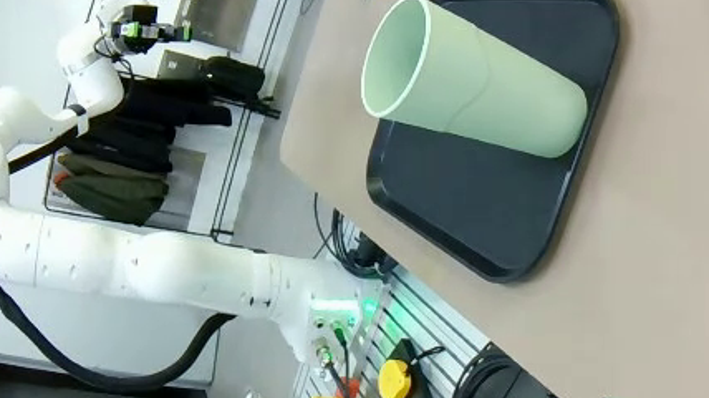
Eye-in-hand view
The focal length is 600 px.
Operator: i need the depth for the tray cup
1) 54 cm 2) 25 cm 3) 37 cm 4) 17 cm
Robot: 3
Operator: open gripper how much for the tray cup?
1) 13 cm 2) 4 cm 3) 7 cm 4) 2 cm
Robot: 3
